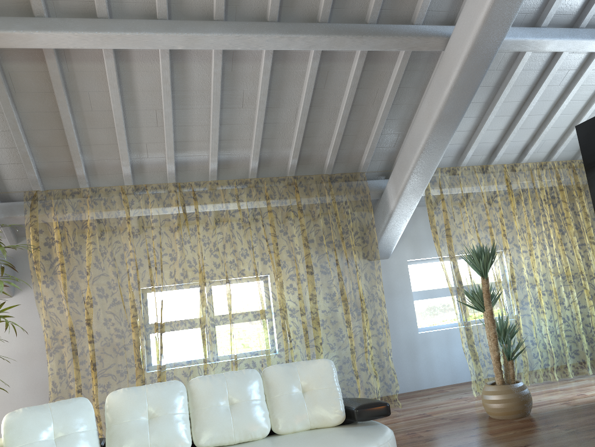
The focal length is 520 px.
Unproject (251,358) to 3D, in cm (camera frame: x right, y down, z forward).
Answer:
(-94, 274, 1045)

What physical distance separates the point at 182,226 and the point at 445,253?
5.97m

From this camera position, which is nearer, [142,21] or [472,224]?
[142,21]

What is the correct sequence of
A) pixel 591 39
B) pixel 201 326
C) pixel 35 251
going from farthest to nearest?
pixel 35 251 > pixel 201 326 > pixel 591 39

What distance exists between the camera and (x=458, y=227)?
1214cm

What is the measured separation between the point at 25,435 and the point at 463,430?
324 centimetres

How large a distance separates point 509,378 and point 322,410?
7.30ft

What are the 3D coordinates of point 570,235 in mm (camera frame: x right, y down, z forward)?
(9028, 393, 17015)

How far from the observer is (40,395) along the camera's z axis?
539 cm

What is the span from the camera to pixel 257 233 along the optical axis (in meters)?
10.9

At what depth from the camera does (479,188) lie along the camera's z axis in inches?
478

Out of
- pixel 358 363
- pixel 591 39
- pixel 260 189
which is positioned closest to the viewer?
pixel 591 39

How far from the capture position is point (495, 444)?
3.78 metres

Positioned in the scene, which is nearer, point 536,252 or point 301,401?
point 301,401

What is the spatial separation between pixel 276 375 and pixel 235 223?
26.6ft

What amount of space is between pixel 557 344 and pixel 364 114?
30.7ft

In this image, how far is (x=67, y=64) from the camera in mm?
4117

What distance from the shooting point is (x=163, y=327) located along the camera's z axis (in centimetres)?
1475

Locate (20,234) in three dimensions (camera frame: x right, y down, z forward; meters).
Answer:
(-3.00, 0.12, 5.59)

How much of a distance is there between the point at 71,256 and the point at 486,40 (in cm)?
966

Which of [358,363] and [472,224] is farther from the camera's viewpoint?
[472,224]

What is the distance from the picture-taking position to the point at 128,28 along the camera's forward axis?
377 cm

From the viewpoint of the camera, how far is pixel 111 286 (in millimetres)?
10869
